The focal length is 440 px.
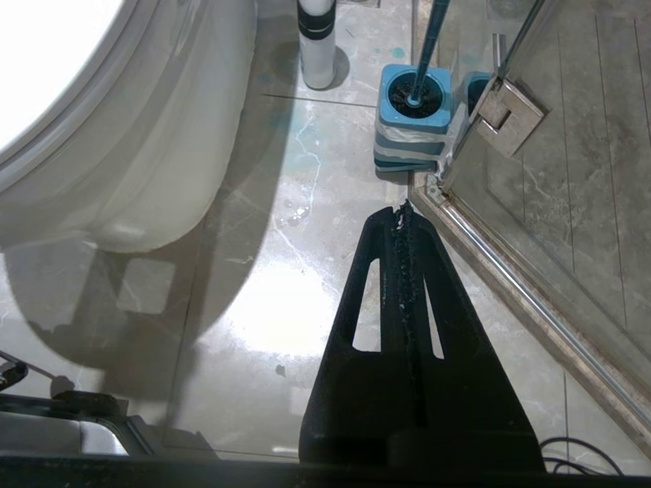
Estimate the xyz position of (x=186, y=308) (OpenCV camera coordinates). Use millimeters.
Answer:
(-208, 98, 685)

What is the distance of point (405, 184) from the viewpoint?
74.3 cm

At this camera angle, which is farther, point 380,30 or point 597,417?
point 380,30

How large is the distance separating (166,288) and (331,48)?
0.469 metres

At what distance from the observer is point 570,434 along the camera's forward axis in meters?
0.595

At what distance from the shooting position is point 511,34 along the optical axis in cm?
42.5

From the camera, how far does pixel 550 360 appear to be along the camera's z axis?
63.3 cm

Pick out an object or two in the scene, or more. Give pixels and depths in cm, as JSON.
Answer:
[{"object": "door hinge", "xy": [505, 115], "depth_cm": 49.4}, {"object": "holder", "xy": [413, 112], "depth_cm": 59.7}]

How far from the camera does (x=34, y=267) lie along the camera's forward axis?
713 millimetres

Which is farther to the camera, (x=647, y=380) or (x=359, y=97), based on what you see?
(x=359, y=97)

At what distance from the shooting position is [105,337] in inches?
26.55

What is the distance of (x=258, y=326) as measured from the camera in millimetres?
672

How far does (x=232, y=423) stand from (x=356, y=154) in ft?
1.541

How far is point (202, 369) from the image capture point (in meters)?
0.653

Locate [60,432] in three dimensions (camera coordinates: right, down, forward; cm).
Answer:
(-23.7, 17.0, 41.0)

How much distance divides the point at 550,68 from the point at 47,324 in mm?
749

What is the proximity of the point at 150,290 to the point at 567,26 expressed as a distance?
638mm
